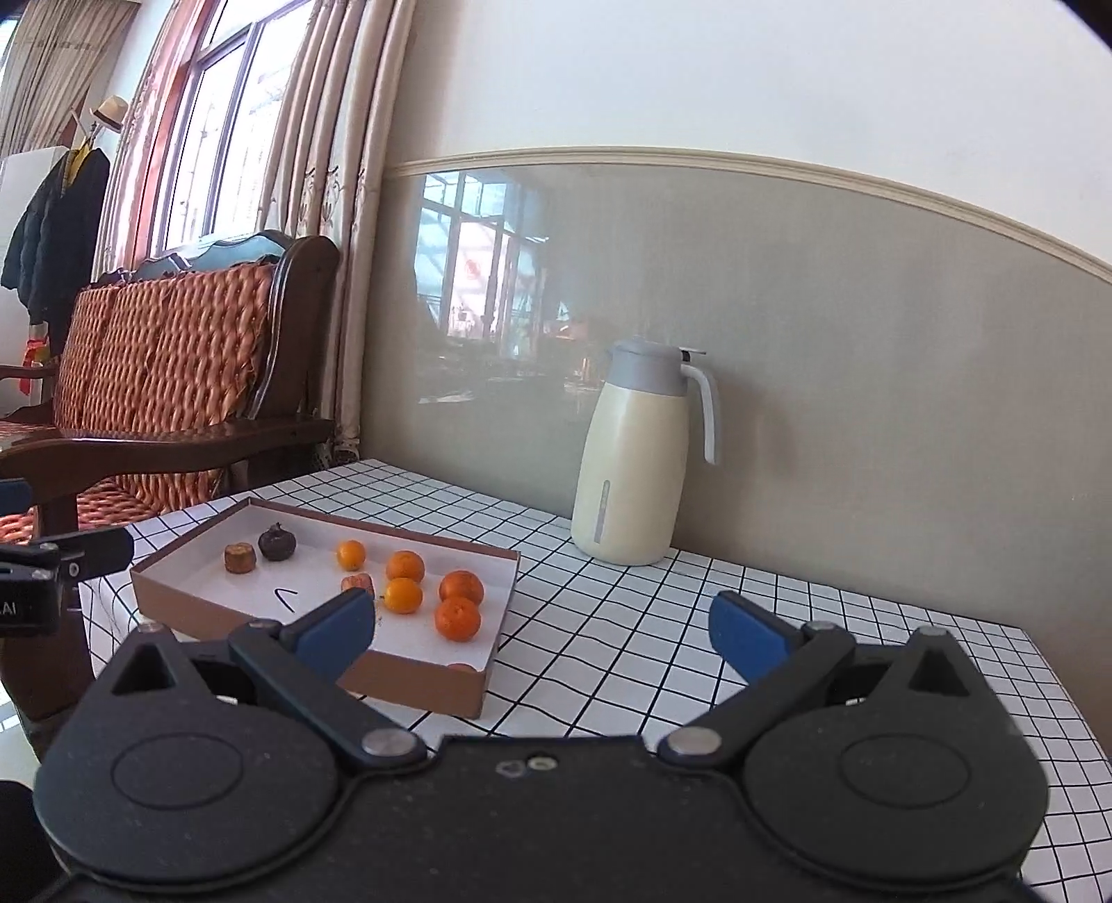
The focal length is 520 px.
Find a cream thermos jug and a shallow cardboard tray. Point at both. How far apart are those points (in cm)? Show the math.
Cream thermos jug: at (636, 455), depth: about 61.1 cm
Shallow cardboard tray: at (418, 692), depth: about 34.4 cm
Difference across the image: about 27.0 cm
Depth difference = 61.1 - 34.4 = 26.7 cm
Straight-line distance = sqrt(difference across the image^2 + depth difference^2) = sqrt(27.0^2 + 26.7^2) = 38.0 cm
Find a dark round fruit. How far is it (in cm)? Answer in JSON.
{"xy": [276, 542], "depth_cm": 50.9}
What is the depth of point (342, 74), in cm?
78.1
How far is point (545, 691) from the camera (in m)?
0.395
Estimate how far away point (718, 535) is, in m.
0.721
